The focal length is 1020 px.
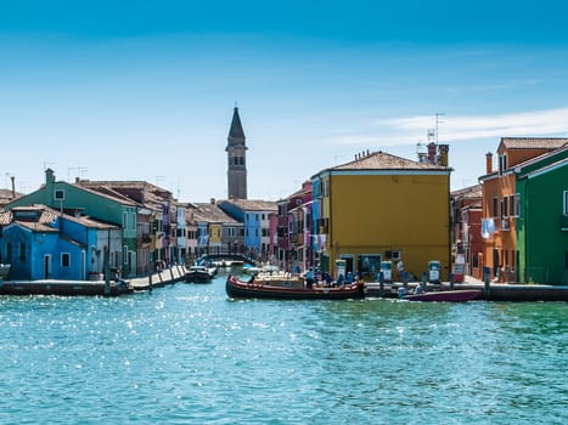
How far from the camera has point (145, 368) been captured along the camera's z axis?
29684 mm

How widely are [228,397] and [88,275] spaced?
36760 mm

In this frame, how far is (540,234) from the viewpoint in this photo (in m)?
52.9

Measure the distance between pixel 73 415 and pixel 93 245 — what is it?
128 feet

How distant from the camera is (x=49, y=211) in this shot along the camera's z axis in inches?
2462

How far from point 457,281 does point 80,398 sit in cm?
3374

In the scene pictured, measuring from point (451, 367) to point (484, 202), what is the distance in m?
34.7

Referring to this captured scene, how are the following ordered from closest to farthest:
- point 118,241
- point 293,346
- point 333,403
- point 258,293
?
point 333,403
point 293,346
point 258,293
point 118,241

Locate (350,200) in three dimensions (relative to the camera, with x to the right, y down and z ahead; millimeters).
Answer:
(3868, -669, 59339)

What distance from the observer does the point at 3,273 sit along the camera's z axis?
55.4m

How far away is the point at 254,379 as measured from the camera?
27817mm

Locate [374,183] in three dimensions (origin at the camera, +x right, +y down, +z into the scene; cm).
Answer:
(520, -165, 5929)

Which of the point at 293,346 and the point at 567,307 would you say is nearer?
the point at 293,346

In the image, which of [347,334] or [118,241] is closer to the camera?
[347,334]

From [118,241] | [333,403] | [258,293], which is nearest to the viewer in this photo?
[333,403]

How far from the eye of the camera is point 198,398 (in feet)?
82.2

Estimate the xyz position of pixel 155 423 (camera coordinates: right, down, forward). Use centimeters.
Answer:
(-283, 464, 2241)

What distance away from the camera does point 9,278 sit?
56.7 m

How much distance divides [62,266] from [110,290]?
642 cm

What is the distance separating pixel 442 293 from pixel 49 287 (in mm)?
20558

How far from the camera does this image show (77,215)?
66.1m

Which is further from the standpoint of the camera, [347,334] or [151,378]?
[347,334]

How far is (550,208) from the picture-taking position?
2081 inches
